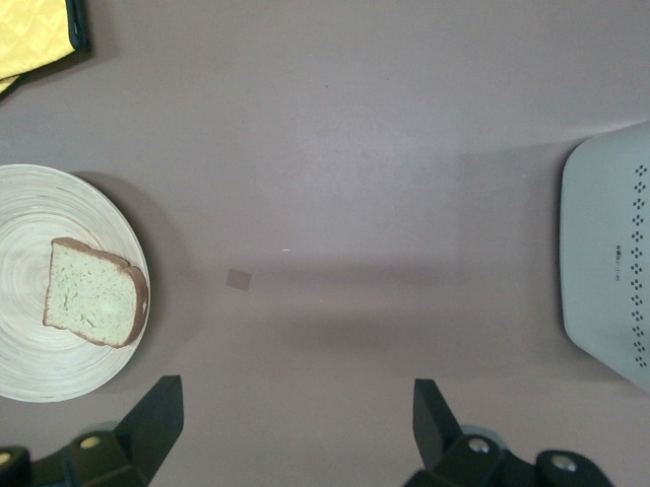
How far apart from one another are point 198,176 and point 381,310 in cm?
28.6

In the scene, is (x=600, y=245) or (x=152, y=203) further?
(x=152, y=203)

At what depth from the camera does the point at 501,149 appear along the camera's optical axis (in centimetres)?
45.8

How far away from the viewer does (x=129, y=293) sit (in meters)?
0.463

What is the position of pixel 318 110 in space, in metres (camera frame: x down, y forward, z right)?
(-0.163, 0.473, -0.011)

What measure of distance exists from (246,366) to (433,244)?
0.288 m

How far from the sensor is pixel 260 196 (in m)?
0.491

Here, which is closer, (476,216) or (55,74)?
(476,216)

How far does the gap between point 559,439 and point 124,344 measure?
0.548 metres

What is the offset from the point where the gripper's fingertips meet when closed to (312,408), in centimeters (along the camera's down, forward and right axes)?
(15.4, 34.9, -0.9)

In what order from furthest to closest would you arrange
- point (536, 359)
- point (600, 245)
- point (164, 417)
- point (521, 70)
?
point (536, 359), point (521, 70), point (600, 245), point (164, 417)

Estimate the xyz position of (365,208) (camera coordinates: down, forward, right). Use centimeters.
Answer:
(-4.5, 48.0, 4.6)

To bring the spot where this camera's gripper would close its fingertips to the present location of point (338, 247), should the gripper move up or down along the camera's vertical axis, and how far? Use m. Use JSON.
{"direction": "up", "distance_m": 0.057}

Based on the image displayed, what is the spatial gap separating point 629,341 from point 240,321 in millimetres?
413

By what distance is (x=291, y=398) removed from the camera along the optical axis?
0.514 m

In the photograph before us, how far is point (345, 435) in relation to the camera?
0.512m

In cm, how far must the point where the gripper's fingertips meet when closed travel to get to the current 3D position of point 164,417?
5.4

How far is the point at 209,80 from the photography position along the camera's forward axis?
0.482 m

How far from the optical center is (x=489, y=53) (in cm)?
44.8

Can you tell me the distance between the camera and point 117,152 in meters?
0.504

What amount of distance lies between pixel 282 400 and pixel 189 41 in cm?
47.0

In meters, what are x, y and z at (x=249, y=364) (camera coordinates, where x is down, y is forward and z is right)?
(0.157, 0.515, -0.103)

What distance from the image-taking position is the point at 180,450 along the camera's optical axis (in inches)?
21.18

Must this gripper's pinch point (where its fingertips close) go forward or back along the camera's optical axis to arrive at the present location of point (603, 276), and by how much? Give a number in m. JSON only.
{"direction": "forward", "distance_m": 0.203}

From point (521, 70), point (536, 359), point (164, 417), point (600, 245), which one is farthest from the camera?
point (536, 359)

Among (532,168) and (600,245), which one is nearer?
(600,245)

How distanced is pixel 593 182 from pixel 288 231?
0.331 m
